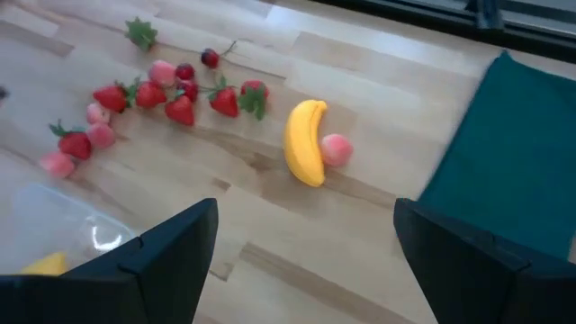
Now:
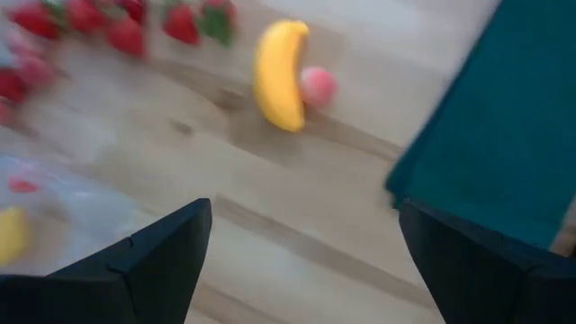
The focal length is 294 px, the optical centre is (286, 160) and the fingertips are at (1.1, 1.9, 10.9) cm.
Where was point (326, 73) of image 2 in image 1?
[343, 139]
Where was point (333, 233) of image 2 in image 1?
[350, 278]
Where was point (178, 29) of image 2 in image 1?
[223, 105]
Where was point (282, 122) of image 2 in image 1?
[306, 178]
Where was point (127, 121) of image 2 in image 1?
[173, 177]
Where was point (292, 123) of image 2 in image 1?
[315, 179]
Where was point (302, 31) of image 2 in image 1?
[323, 107]
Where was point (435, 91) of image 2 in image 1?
[434, 154]
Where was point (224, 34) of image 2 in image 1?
[259, 110]
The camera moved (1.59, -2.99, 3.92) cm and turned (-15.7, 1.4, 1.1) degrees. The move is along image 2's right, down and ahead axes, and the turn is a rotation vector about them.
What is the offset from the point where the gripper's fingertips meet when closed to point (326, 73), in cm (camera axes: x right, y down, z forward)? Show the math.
Match in image 1: (343, 139)
Lens distortion: small
Without the rotation = (343, 139) rotated by (15.7, -1.4, -1.1) degrees = (338, 53)
Parallax in y = 53 - 73 = -20 px
Pixels from centre = 53 - 160 = -107 px
Depth = (focal length * move down - pixels from centre * move ahead) / parallax = (294 * (-2.99) - (-107) * 3.92) / (-20) = (-879.06 - (-419.44)) / (-20) = -459.62 / (-20) = 23.0 cm
Right of the camera = (x - centre x) * depth / focal length = (326 - 286) * 23.0 / 294 = 3.1 cm
Down from the camera = (y - centre y) * depth / focal length = (73 - 160) * 23.0 / 294 = -6.8 cm
From the fingertips = (right, down, depth) - fingertips = (3.1, -6.8, 23.0) - (1.1, 1.9, 10.9) = (2.0, -8.7, 12.1) cm
Between the fingers? no
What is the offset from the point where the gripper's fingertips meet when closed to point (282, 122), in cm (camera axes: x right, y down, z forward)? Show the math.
Match in image 1: (306, 178)
Lens distortion: small
Without the rotation = (306, 178) rotated by (15.7, -1.4, -1.1) degrees = (299, 96)
Parallax in y = 96 - 122 = -26 px
Pixels from centre = 96 - 160 = -64 px
Depth = (focal length * move down - pixels from centre * move ahead) / parallax = (294 * (-2.99) - (-64) * 3.92) / (-26) = (-879.06 - (-250.88)) / (-26) = -628.18 / (-26) = 24.2 cm
Right of the camera = (x - centre x) * depth / focal length = (282 - 286) * 24.2 / 294 = -0.3 cm
Down from the camera = (y - centre y) * depth / focal length = (122 - 160) * 24.2 / 294 = -3.1 cm
From the fingertips = (right, down, depth) - fingertips = (-0.3, -3.1, 24.2) - (1.1, 1.9, 10.9) = (-1.4, -5.0, 13.3) cm
Between the fingers? no
